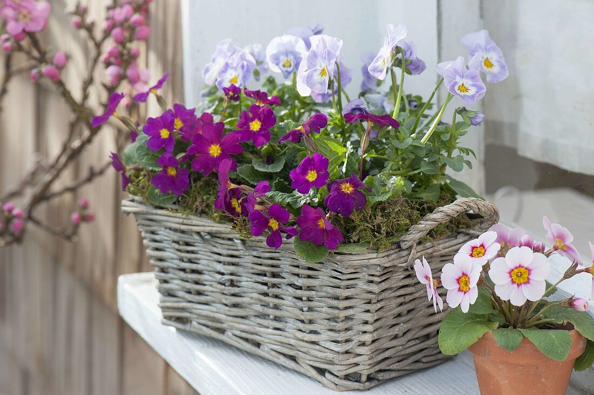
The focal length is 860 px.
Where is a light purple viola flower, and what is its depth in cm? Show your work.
Pixel: (318, 65)
Endpoints: (304, 95), (331, 36)
Apparent span = √((331 − 304)² + (95 − 36)²) = 65 px
Actual span ≈ 5.6 cm
Depth = focal length × actual span ÷ apparent span = 860 × 5.6 ÷ 65 = 74.1 cm
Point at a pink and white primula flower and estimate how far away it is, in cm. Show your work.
Pixel: (520, 276)
Endpoints: (494, 287), (548, 263)
Apparent span = √((548 − 494)² + (287 − 263)²) = 59 px
Actual span ≈ 4.5 cm
Depth = focal length × actual span ÷ apparent span = 860 × 4.5 ÷ 59 = 65.6 cm
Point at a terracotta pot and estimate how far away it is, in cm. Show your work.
Pixel: (522, 367)
Endpoints: (475, 367), (572, 367)
Apparent span = 572 − 475 = 97 px
Actual span ≈ 7.8 cm
Depth = focal length × actual span ÷ apparent span = 860 × 7.8 ÷ 97 = 69.2 cm
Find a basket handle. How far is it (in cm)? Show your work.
Pixel: (447, 216)
Endpoints: (398, 240), (493, 203)
Apparent span = √((493 − 398)² + (240 − 203)²) = 102 px
Actual span ≈ 8.4 cm
Depth = focal length × actual span ÷ apparent span = 860 × 8.4 ÷ 102 = 70.8 cm
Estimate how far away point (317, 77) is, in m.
0.753
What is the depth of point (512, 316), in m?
0.690
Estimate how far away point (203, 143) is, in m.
0.773
